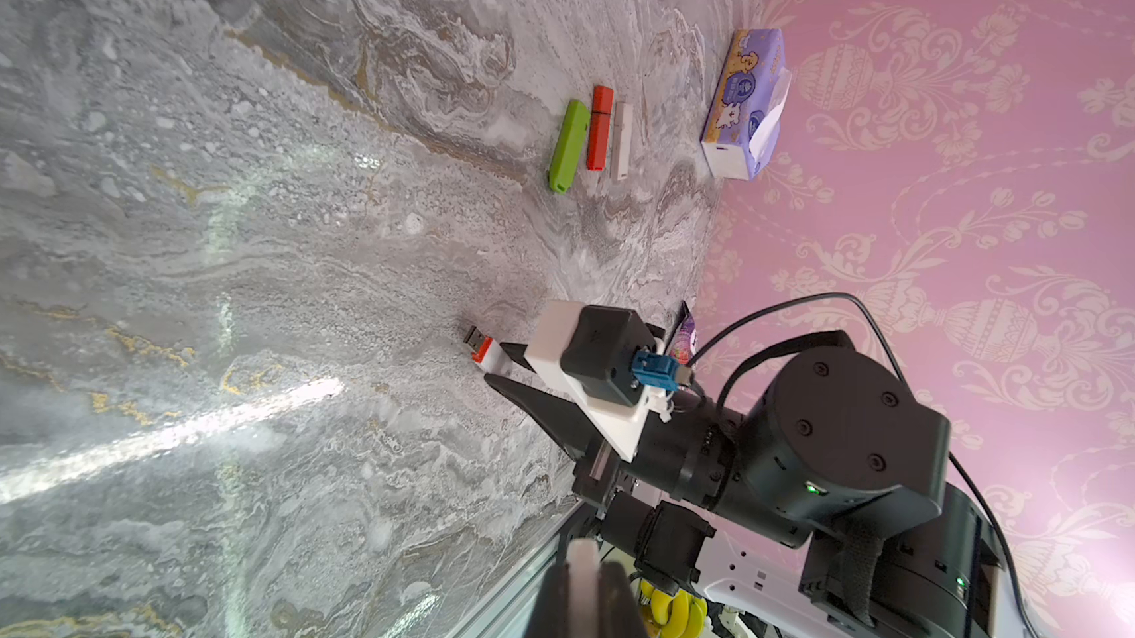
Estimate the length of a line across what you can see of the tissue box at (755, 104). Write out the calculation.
Physical size ≈ 7.9 cm
Opposite edges: (715, 95), (781, 111)
Size in the image = √((781 - 715)² + (111 - 95)²) = 68 px
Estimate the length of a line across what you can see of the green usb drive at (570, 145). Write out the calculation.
Physical size ≈ 6.0 cm
Opposite edges: (556, 191), (583, 103)
Size in the image = √((583 - 556)² + (191 - 103)²) = 92 px
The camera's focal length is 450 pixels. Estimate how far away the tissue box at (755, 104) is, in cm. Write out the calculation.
Depth = focal length · physical size / size in the image = 450 · 7.9 / 68 = 52.3 cm
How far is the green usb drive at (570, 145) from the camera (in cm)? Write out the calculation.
Depth = focal length · physical size / size in the image = 450 · 6.0 / 92 = 29.3 cm
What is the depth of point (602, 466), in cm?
24.0
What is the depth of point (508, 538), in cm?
40.3
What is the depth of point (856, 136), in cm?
64.3
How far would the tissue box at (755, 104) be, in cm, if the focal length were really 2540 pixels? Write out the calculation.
Depth = focal length · physical size / size in the image = 2540 · 7.9 / 68 = 295.1 cm
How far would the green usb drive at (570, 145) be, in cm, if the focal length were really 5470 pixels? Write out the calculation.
Depth = focal length · physical size / size in the image = 5470 · 6.0 / 92 = 356.7 cm
